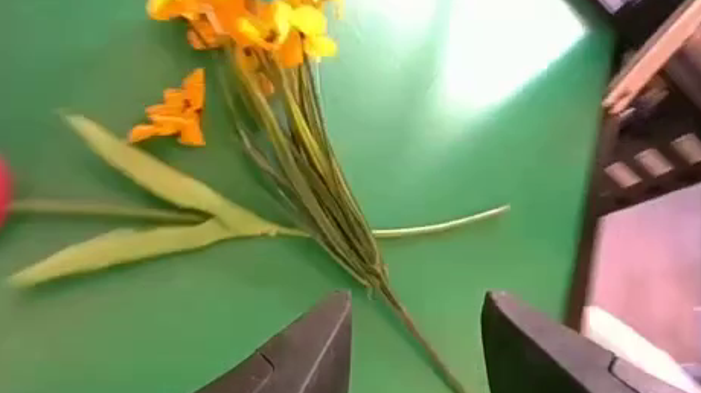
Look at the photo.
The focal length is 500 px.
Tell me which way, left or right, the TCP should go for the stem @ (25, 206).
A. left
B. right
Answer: A.
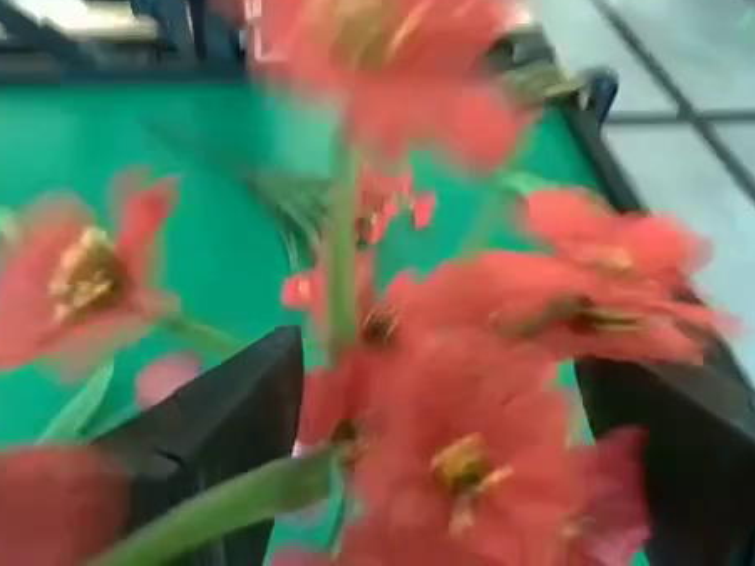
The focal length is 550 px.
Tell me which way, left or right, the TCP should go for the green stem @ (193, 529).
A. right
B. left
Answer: B.
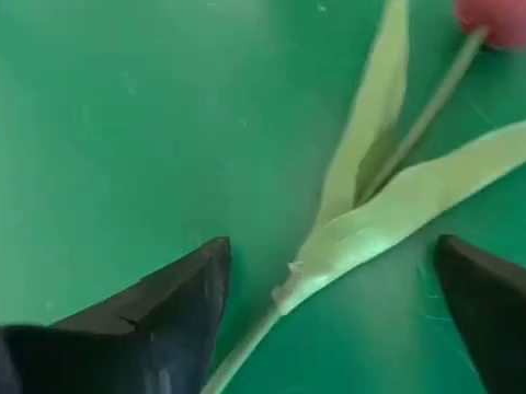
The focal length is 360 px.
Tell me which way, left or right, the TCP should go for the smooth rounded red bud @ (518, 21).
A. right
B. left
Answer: A.
